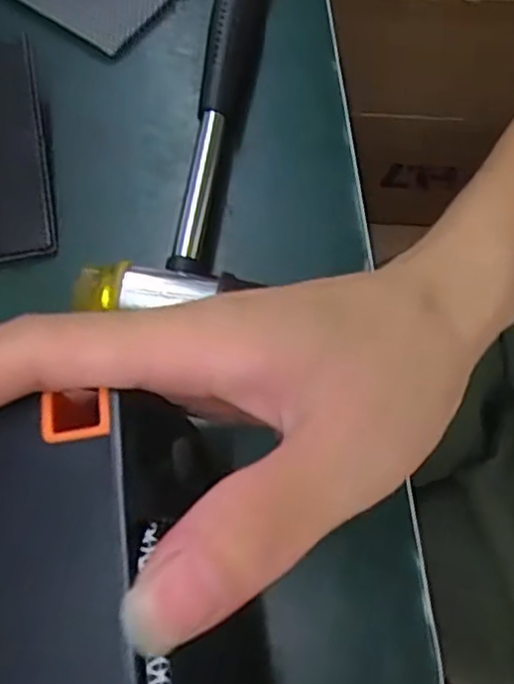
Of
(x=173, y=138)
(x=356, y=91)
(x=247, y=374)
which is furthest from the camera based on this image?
(x=356, y=91)

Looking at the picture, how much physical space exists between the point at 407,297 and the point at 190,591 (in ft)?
0.329

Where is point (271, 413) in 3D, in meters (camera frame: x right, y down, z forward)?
(0.004, 0.018, 0.171)

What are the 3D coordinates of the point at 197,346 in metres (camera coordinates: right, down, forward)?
(-0.015, 0.001, 0.167)

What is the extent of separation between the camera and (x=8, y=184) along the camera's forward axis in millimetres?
318

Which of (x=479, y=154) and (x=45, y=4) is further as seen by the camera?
(x=479, y=154)

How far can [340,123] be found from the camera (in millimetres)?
335

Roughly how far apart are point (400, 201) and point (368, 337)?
700mm

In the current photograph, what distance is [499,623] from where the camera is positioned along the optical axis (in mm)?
407

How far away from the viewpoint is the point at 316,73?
0.344m

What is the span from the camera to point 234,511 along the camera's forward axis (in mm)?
147

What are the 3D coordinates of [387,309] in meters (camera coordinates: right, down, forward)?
(0.037, -0.009, 0.187)

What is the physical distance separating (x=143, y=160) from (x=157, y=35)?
0.266 ft

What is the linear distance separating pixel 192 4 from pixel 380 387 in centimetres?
28.2

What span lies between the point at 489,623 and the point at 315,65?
33.9cm

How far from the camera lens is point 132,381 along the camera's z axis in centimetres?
16.5

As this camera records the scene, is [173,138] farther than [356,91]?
No

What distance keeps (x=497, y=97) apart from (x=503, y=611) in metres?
0.460

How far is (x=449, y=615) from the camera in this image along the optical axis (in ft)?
1.358

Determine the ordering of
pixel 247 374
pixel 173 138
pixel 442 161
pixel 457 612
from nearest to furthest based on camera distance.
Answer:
pixel 247 374 → pixel 173 138 → pixel 457 612 → pixel 442 161

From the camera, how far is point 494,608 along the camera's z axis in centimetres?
40.9

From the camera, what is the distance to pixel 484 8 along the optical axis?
53.8cm

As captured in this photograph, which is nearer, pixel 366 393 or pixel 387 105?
pixel 366 393
